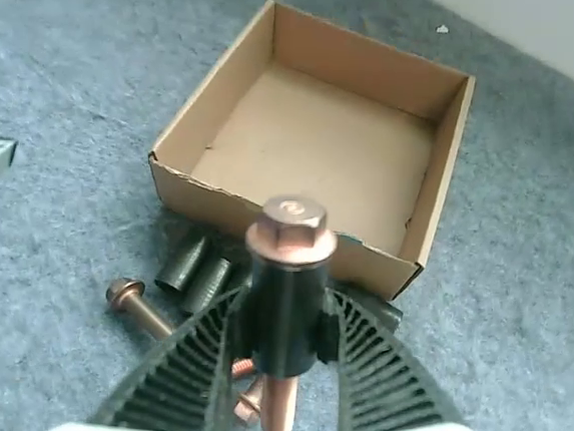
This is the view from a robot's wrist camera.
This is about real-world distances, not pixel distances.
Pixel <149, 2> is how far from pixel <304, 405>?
33.0 cm

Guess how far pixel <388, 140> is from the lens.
32.4 cm

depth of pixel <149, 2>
37.6 cm

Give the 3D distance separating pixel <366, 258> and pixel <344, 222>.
6.0 cm

